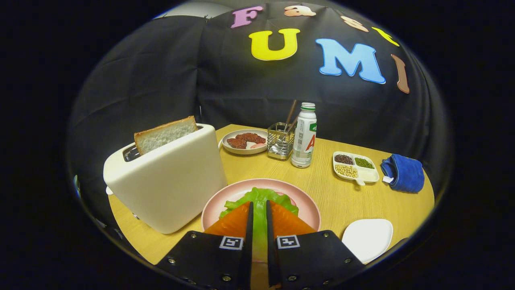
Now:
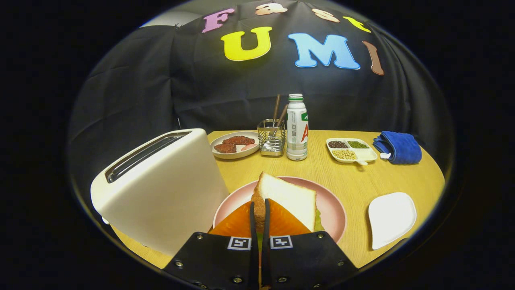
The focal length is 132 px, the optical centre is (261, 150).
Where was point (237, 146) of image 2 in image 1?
[248, 143]
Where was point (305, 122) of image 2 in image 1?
[313, 133]
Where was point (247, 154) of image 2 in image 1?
[255, 152]
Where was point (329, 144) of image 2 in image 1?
[335, 157]
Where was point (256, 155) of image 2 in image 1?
[262, 154]
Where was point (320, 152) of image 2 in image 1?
[324, 163]
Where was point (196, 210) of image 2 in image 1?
[193, 195]
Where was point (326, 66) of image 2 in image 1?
[350, 76]
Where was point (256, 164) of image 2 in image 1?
[260, 163]
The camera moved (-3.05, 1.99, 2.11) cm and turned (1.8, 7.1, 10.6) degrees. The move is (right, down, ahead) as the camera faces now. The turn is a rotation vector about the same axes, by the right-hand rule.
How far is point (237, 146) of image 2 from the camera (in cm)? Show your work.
Same point in image 1: (248, 143)
Lens distortion: small
With the camera's turn undone = (248, 143) rotated by (-1.8, -7.1, -10.6) degrees = (231, 151)
Parallax in x = 231 − 237 = -6 px, too small to triangulate
Depth ≈ 50.7 cm
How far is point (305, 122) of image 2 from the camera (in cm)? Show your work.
Same point in image 1: (313, 133)
Lens distortion: too large to triangulate
Depth ≈ 32.7 cm
